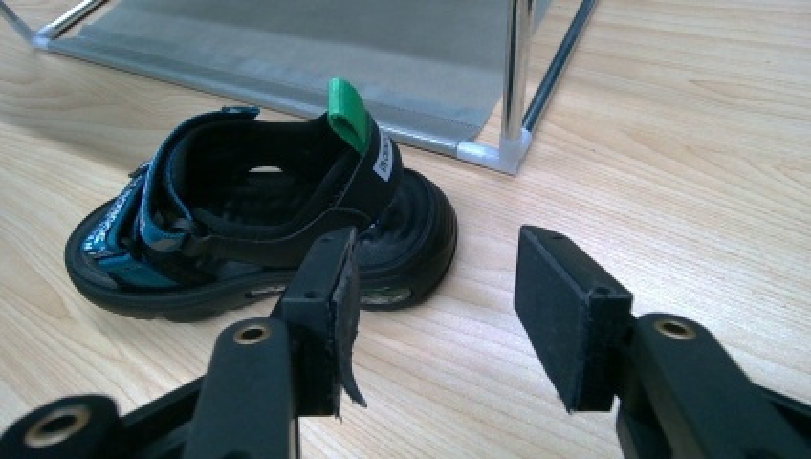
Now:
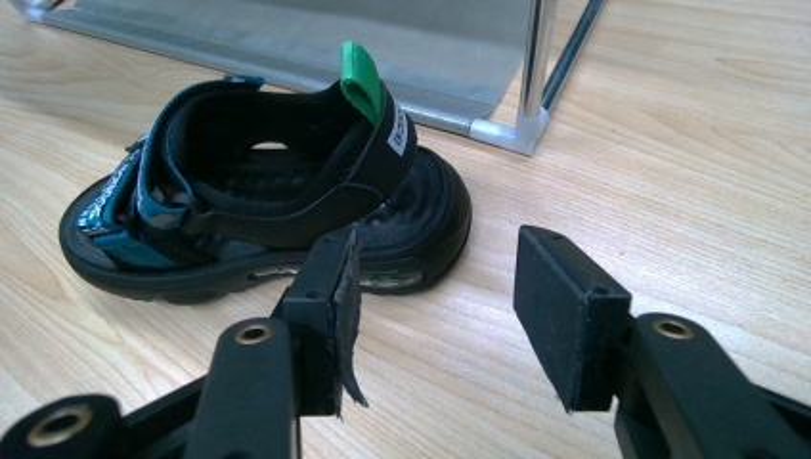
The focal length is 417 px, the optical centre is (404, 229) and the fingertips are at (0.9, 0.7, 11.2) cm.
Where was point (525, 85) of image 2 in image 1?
[505, 110]
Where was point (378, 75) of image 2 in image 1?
[364, 107]
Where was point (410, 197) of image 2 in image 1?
[398, 218]
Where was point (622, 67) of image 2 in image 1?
[601, 89]
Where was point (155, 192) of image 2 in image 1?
[157, 216]
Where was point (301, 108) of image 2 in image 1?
[294, 135]
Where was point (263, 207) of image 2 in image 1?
[258, 230]
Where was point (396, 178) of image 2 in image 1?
[383, 201]
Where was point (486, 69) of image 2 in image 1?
[473, 92]
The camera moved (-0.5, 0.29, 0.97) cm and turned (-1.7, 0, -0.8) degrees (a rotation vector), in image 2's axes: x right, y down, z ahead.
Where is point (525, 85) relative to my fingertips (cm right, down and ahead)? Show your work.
Match in image 1: (505, 110)
Lens distortion: small
Corrected for the turn = (505, 110) rotated by (1.7, 0, 0.8) degrees = (508, 98)
Parallax in x = 508 - 525 = -17 px
Pixels from centre = 508 - 404 = 104 px
Depth = (focal length * move right - pixels from centre * move ahead) / parallax = (417 * (-0.5) - 104 * 0.97) / (-17) = (-208.5 - 100.88) / (-17) = -309.38 / (-17) = 18.2 cm
Right of the camera = (x - centre x) * depth / focal length = (525 - 404) * 18.2 / 417 = 5.3 cm
Down from the camera = (y - centre y) * depth / focal length = (85 - 229) * 18.2 / 417 = -6.3 cm
From the fingertips = (right, down, depth) - fingertips = (5.3, -6.3, 18.2) - (0.9, 0.7, 11.2) = (4.4, -7.0, 7.0) cm
Between the fingers? no
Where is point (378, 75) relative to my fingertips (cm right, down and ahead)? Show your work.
Match in image 1: (364, 107)
Lens distortion: small
Corrected for the turn = (364, 107) rotated by (1.7, 0, 0.8) degrees = (365, 93)
Parallax in y = 93 - 75 = 18 px
Pixels from centre = 93 - 229 = -136 px
Depth = (focal length * move down - pixels from centre * move ahead) / parallax = (417 * 0.29 - (-136) * 0.97) / 18 = (120.93 - (-131.92)) / 18 = 252.85 / 18 = 14.0 cm
Right of the camera = (x - centre x) * depth / focal length = (378 - 404) * 14.0 / 417 = -0.9 cm
Down from the camera = (y - centre y) * depth / focal length = (75 - 229) * 14.0 / 417 = -5.2 cm
From the fingertips = (right, down, depth) - fingertips = (-0.9, -5.2, 14.0) - (0.9, 0.7, 11.2) = (-1.8, -5.9, 2.8) cm
Between the fingers? no
